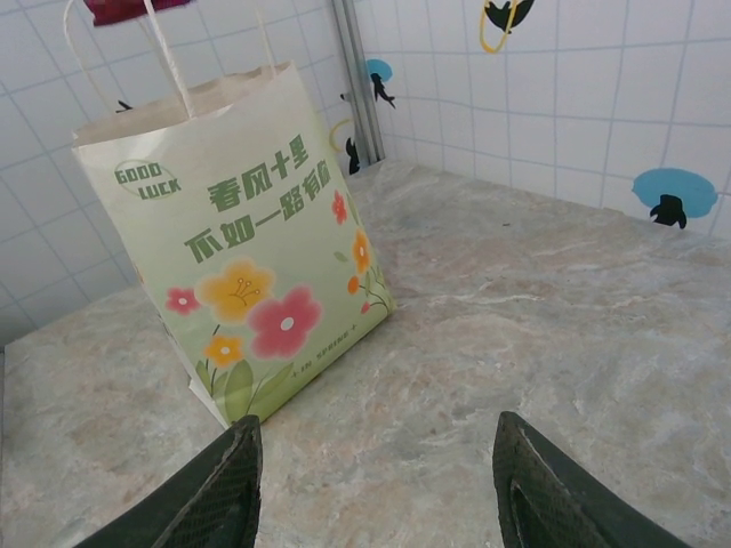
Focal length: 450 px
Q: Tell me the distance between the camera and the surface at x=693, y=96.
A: 0.459 metres
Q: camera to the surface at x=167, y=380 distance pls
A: 0.482 metres
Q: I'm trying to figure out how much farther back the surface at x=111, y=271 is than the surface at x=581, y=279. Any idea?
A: 0.257 metres
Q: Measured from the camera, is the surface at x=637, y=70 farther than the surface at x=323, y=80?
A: No
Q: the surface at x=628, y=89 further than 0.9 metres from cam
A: No
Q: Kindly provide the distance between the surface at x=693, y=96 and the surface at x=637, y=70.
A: 0.064 metres
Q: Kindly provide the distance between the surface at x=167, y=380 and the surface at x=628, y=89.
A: 0.610 metres
